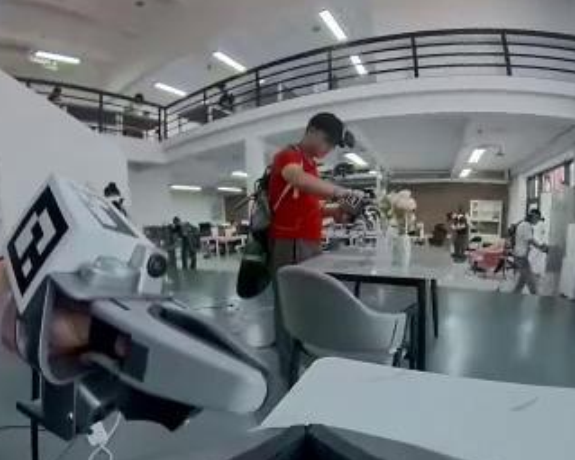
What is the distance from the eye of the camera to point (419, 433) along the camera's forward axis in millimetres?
181

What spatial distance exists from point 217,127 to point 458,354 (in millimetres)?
5037

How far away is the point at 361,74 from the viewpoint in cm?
405.0

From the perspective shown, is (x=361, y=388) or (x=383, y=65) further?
(x=383, y=65)

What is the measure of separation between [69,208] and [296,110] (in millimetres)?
4542

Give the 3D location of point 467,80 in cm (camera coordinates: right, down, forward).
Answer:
(227.4, -208.0, 307.9)

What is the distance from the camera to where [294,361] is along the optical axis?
1138mm

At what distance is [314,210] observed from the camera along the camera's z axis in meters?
1.59

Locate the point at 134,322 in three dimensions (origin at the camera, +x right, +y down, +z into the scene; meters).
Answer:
(-0.080, 0.044, 0.126)

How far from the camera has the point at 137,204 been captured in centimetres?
619.5

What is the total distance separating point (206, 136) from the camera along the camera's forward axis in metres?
5.21

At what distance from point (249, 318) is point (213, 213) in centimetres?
378.9

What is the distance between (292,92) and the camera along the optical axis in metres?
4.76

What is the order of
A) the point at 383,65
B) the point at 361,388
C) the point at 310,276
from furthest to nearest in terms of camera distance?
the point at 383,65, the point at 310,276, the point at 361,388

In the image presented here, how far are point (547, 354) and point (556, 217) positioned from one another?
123.77 inches

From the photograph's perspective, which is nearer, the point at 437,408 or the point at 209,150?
the point at 437,408

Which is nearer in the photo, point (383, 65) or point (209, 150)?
point (383, 65)

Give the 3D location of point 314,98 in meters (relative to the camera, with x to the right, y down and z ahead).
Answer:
(0.384, -2.012, 4.101)

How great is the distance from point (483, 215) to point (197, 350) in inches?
226.94

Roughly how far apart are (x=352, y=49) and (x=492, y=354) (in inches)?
181.68

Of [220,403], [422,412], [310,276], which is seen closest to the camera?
[220,403]

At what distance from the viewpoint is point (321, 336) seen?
0.82 meters

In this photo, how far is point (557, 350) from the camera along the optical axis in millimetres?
1491
